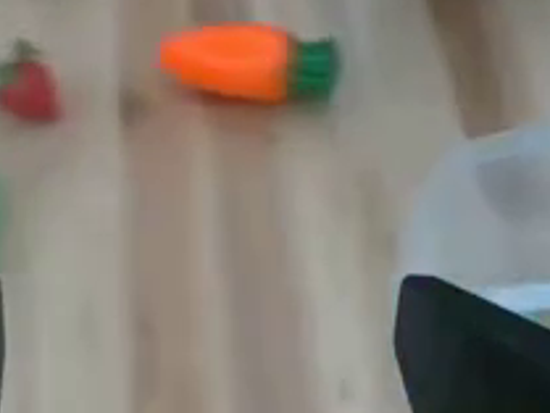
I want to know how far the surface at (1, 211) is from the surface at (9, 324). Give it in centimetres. 6.2 centimetres
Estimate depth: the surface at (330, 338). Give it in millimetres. 399 millimetres
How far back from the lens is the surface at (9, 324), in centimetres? 39.2 centimetres
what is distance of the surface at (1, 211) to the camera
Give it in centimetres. 42.1 centimetres
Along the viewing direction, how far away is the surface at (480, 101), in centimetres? 46.7 centimetres
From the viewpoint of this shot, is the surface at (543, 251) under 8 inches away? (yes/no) no
